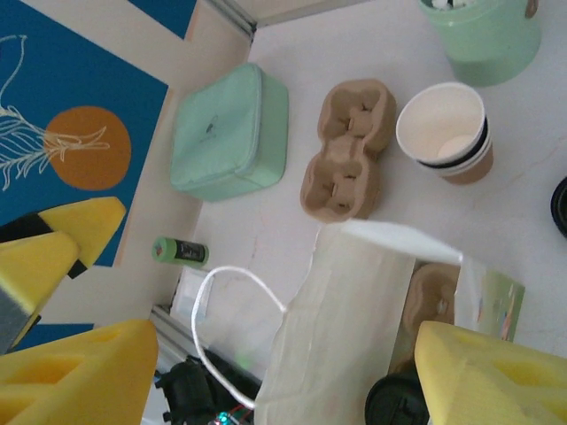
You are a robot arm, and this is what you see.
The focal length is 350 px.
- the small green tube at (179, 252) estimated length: 5 in.
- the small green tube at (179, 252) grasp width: 2 in.
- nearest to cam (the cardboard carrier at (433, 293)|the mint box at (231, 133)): The cardboard carrier.
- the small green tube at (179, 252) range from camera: 27 in.
